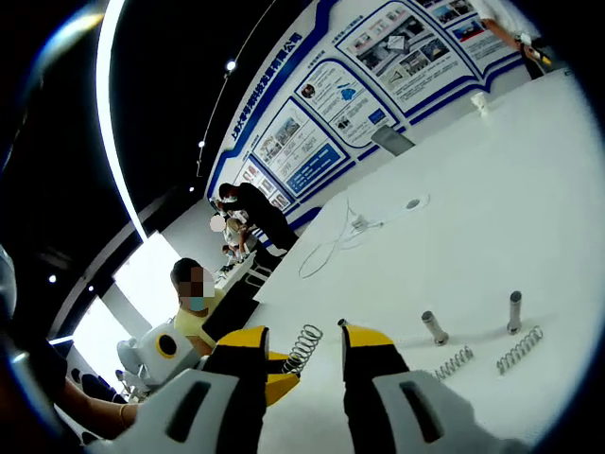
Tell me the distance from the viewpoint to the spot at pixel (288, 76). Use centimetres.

180.4

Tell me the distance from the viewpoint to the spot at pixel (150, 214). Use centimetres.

327.9

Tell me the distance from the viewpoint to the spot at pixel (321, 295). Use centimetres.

44.2

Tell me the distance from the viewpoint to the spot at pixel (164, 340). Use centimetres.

14.0

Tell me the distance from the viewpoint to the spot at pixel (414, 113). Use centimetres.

150.3

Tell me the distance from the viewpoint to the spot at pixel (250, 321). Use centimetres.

62.7

